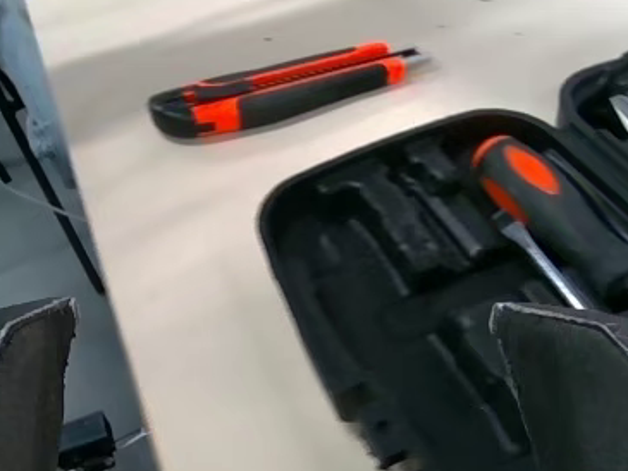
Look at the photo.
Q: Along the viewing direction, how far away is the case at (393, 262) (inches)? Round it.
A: Looks like 11 inches.
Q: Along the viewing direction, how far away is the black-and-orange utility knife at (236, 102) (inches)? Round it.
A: Looks like 14 inches.
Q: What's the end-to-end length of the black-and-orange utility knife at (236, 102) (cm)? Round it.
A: 15 centimeters, roughly.
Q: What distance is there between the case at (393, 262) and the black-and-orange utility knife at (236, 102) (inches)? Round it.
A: Somewhere around 5 inches.
